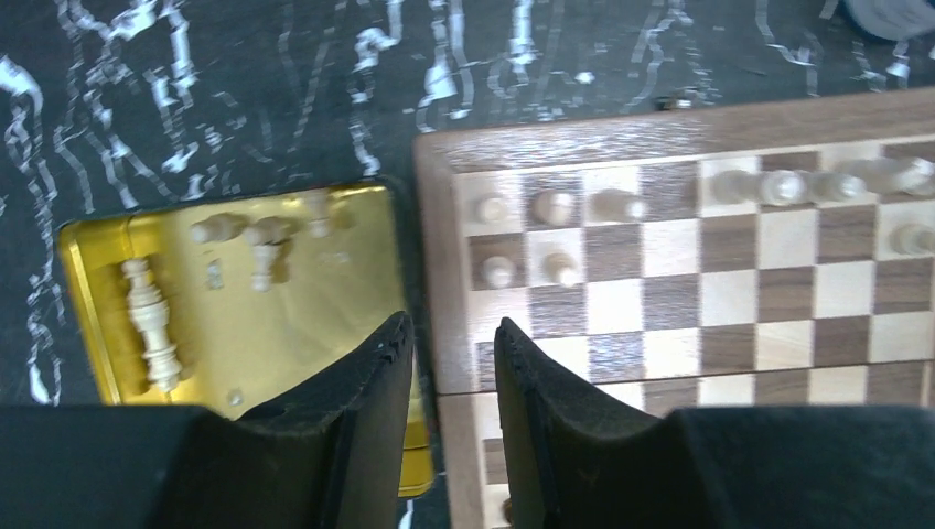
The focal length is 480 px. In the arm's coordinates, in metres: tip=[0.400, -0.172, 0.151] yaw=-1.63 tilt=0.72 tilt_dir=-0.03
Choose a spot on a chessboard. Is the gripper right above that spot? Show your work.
Chessboard: pixel (741, 302)
Where the gripper would land: (458, 270)
Offset right in the picture: about 0.153 m
Offset up in the picture: about -0.016 m
Picture right, in the arm's axes = (cos(yaw), sin(yaw)) = (cos(-1.63), sin(-1.63)) = (-0.059, -0.998)
Picture up, in the arm's axes = (-sin(yaw), cos(yaw)) = (0.998, -0.059)
Move = offset right * picture right + offset up * picture up = 0.153 * (-0.059, -0.998) + (-0.016) * (0.998, -0.059) = (-0.025, -0.152) m
New position = tip + move = (0.400, -0.172) + (-0.025, -0.152) = (0.375, -0.324) m
Distance to move = sqrt((-0.025)^2 + (-0.152)^2) = 0.154 m
Lined up (within 0.02 m)? 0.154 >= 0.02, so no
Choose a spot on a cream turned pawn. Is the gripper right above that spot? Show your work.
Cream turned pawn: pixel (147, 308)
Where the gripper would land: (458, 270)
Offset right in the picture: about -0.179 m
Offset up in the picture: about -0.025 m
Picture right, in the arm's axes = (cos(yaw), sin(yaw)) = (cos(-1.63), sin(-1.63)) = (-0.059, -0.998)
Picture up, in the arm's axes = (-sin(yaw), cos(yaw)) = (0.998, -0.059)
Move = offset right * picture right + offset up * picture up = -0.179 * (-0.059, -0.998) + (-0.025) * (0.998, -0.059) = (-0.014, 0.180) m
New position = tip + move = (0.400, -0.172) + (-0.014, 0.180) = (0.386, 0.008) m
Distance to move = sqrt((-0.014)^2 + 0.180^2) = 0.181 m
Lined up (within 0.02 m)? 0.181 >= 0.02, so no
